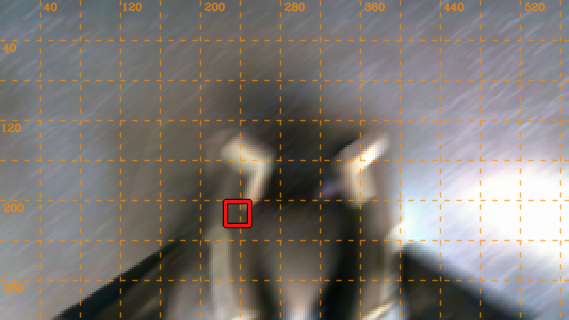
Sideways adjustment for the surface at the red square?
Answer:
Something like 0.012 meters to the left.
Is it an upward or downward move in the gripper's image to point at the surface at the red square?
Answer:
Go up to aim at the surface at the red square.
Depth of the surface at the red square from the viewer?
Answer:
Estimated at 0.082 meters.
